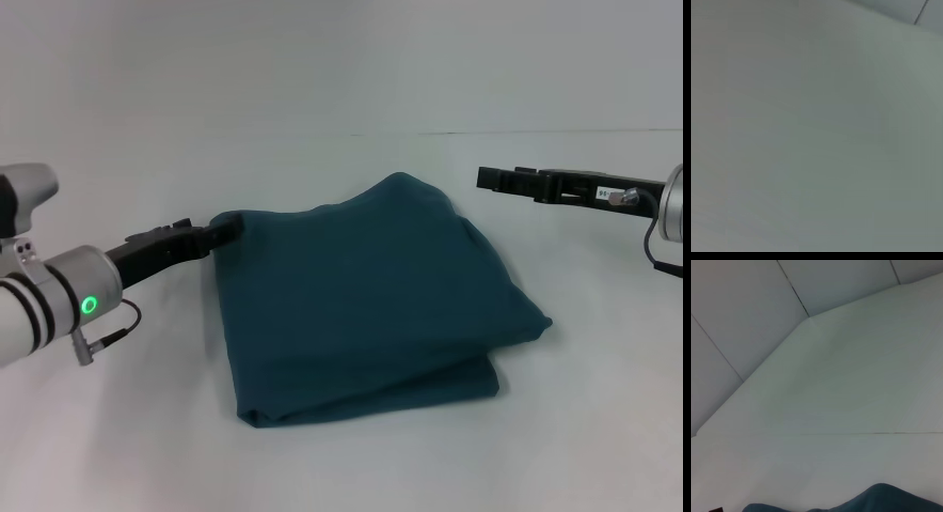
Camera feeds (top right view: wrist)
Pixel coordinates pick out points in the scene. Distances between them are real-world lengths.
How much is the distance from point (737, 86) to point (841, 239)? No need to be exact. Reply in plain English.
They're about 17 centimeters apart.

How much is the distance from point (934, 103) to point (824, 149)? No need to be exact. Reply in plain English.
They're about 25 centimeters apart.

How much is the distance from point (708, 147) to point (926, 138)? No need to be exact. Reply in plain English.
They're about 24 centimeters apart.

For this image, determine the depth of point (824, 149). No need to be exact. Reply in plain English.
About 48 centimeters.

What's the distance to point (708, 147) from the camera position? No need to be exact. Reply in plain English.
I'd estimate 41 centimeters.

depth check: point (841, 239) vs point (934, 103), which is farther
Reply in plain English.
I'd go with point (934, 103).

